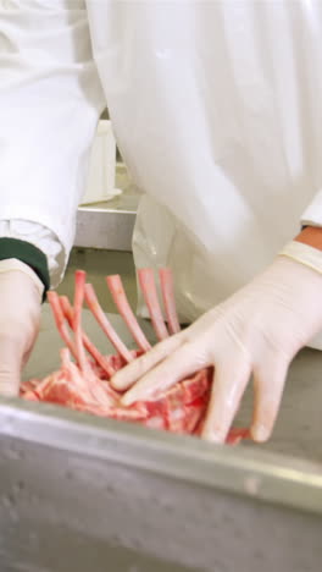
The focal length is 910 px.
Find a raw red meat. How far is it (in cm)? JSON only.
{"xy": [99, 367], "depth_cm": 86.6}
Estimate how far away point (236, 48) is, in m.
0.972
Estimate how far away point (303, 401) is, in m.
0.936
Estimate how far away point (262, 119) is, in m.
0.986
